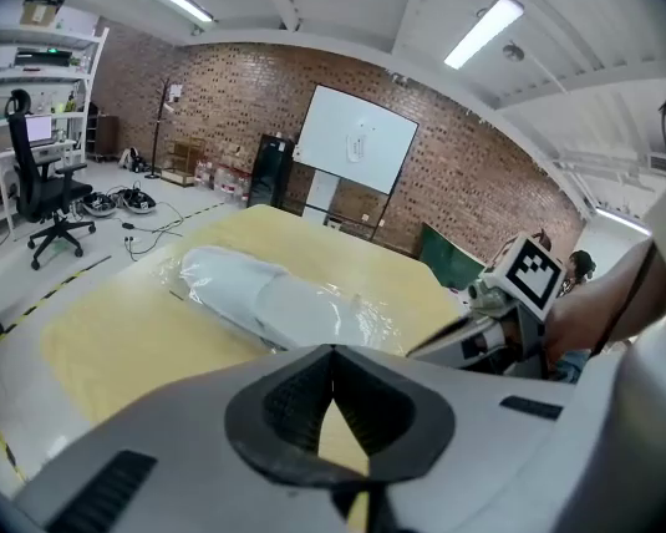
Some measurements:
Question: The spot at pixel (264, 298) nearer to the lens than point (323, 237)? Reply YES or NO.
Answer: YES.

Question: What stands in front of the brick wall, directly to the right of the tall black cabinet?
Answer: A whiteboard on a stand

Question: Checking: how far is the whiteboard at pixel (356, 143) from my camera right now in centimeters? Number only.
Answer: 177.1

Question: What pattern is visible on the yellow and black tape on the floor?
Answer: Striped

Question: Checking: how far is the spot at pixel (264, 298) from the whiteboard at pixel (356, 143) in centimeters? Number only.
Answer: 206.9

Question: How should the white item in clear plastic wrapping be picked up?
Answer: It should be grasped gently yet securely, as the loose plastic may slip or tear.

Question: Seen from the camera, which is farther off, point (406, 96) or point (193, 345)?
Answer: point (406, 96)

